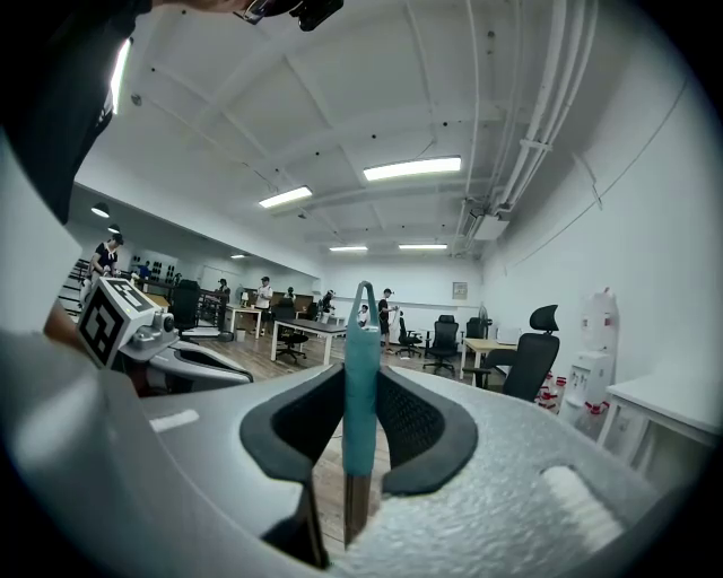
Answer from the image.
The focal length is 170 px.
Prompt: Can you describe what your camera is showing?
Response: A gripper holds a slim teal object upright in a large white room with desks, black office chairs and several people in the background.

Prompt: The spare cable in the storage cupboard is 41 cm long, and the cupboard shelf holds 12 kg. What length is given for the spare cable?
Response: 41 cm

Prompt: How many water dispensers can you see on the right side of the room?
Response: There is one water dispenser.

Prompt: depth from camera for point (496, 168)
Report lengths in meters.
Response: 1.77 m

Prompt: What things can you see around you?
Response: Office chairs, tables, people, ceiling lights, pipes, a water dispenser, gripper fingers, a teal object

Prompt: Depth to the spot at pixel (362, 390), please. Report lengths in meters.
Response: 0.09 m

